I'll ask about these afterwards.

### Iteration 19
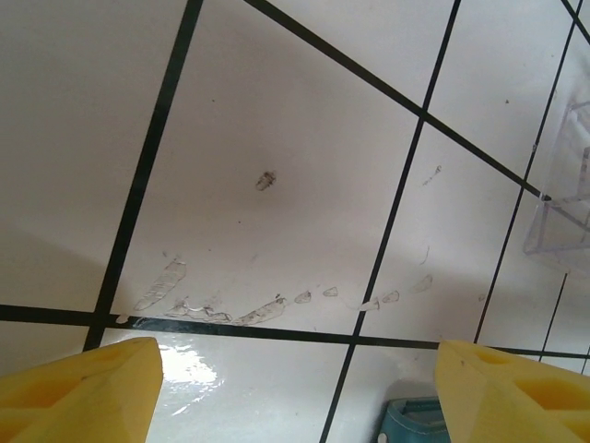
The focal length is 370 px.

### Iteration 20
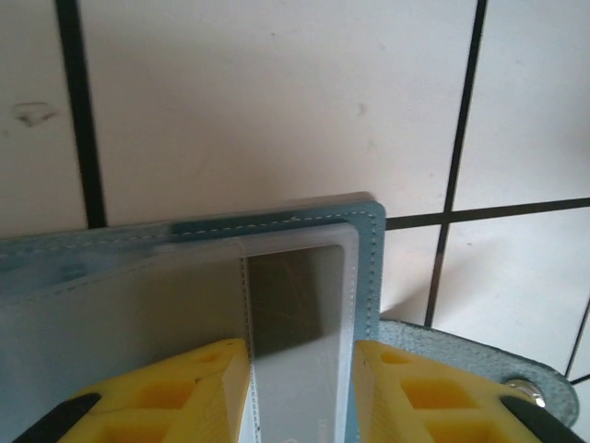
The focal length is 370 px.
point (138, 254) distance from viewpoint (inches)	3.2
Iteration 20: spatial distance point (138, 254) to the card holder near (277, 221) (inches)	1.3
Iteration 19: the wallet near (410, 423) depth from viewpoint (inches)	6.5
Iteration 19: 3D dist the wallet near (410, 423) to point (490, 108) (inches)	6.1
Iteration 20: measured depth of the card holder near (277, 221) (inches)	3.7
